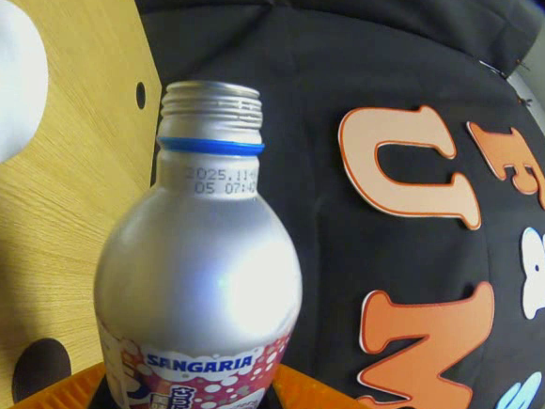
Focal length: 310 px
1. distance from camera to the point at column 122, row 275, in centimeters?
6.8 cm.
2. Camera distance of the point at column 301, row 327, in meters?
0.425 m.
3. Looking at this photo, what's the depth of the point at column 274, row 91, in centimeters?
55.0 cm.
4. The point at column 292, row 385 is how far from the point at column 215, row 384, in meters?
0.051 m.
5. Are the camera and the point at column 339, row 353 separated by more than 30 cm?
Yes.
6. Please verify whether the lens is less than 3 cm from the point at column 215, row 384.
No.
